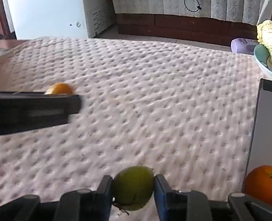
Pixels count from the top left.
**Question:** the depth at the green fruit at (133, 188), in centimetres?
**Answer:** 12.2 cm.

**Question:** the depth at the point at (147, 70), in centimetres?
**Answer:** 41.6 cm.

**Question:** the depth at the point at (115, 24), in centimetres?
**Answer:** 210.7 cm.

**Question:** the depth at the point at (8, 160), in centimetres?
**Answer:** 26.1 cm.

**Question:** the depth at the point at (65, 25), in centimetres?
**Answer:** 181.8 cm.

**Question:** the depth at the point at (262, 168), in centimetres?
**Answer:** 18.7 cm.

